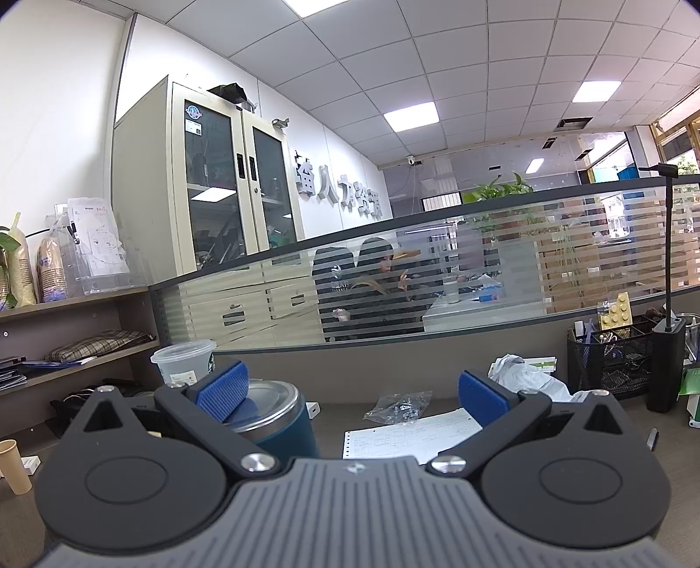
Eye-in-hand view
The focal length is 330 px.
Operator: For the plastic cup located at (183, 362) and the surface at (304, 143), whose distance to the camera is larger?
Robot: The surface at (304, 143) is the farther one.
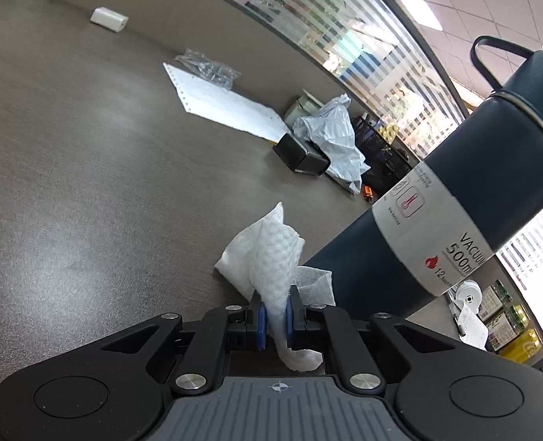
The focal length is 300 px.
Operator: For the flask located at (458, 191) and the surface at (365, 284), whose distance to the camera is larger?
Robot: The surface at (365, 284) is the farther one.
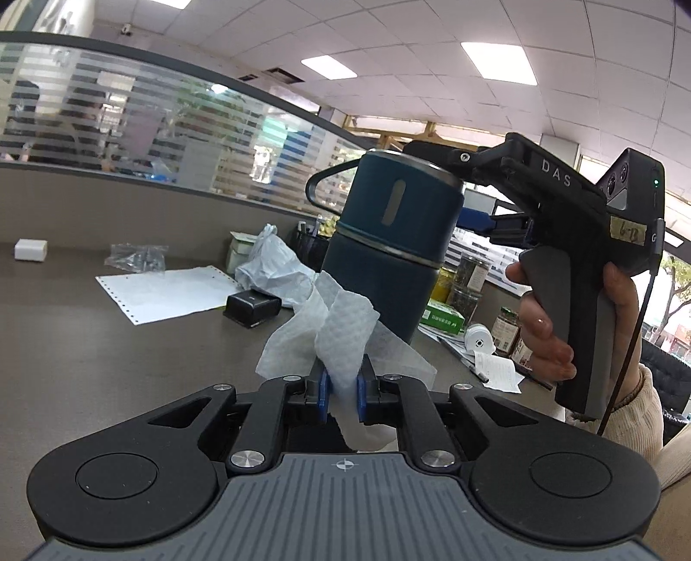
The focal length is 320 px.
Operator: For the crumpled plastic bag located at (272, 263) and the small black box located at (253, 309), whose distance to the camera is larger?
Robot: The crumpled plastic bag is the farther one.
